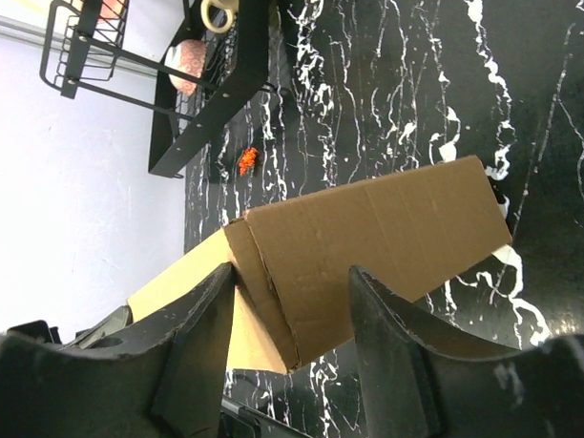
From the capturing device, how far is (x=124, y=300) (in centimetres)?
78.7

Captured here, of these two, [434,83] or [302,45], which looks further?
[302,45]

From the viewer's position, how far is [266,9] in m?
0.547

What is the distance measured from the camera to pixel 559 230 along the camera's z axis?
215 mm

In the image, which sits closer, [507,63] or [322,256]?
[322,256]

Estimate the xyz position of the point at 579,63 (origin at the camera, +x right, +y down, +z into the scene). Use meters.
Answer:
(0.167, -0.090, 0.214)

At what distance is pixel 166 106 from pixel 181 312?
2.829 ft

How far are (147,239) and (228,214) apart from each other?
11.52 inches

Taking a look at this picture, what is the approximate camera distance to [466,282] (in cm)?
26.2

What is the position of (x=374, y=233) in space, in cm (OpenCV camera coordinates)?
(3.8, 0.7, 17.1)

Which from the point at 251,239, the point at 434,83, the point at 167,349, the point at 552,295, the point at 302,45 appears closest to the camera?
the point at 167,349

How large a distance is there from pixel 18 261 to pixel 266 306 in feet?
2.502

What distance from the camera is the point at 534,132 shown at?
232 mm

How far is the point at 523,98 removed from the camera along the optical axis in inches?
9.41

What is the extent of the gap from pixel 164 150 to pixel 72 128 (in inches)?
7.61

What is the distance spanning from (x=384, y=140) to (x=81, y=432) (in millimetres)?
331

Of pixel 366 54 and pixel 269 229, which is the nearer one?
pixel 269 229

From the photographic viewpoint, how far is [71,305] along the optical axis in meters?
0.736

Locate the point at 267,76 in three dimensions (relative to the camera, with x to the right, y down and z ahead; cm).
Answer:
(-3.3, -19.5, 51.5)

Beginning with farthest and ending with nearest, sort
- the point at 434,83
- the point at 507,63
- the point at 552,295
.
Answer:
the point at 434,83 > the point at 507,63 > the point at 552,295

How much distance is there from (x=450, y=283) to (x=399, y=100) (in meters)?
0.165

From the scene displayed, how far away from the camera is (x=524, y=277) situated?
0.229m

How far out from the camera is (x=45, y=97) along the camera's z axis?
782mm
